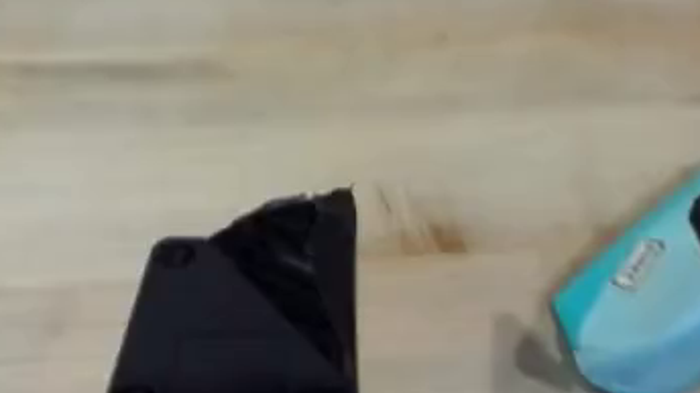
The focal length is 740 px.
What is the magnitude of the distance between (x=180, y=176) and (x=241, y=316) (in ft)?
1.04

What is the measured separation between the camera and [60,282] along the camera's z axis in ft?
1.31

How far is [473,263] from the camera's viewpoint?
1.406ft

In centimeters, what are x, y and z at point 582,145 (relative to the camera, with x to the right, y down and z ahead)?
(14.7, -3.2, 46.4)

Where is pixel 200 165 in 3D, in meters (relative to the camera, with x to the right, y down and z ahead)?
(-0.087, -0.018, 0.431)

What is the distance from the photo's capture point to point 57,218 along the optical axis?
0.41 metres

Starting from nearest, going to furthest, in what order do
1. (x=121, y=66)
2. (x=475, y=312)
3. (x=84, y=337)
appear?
(x=84, y=337)
(x=475, y=312)
(x=121, y=66)

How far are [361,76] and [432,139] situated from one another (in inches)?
2.39

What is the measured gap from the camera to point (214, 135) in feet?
1.44

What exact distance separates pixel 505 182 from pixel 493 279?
6.2 cm

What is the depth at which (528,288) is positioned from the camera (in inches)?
16.80

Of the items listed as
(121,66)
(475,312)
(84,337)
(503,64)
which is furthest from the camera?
(503,64)

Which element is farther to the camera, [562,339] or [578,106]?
[578,106]

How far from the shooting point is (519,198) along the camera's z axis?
0.45 meters

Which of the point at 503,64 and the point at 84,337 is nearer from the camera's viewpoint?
the point at 84,337

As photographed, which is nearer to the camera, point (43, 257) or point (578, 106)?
point (43, 257)

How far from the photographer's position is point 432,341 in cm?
41.1

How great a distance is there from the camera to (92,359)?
1.271ft

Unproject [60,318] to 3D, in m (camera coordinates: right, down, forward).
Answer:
(-0.151, 0.063, 0.392)

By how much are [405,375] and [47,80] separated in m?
0.27

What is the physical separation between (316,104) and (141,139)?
0.11 m

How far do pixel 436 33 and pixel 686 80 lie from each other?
0.562 ft

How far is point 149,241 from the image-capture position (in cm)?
41.2
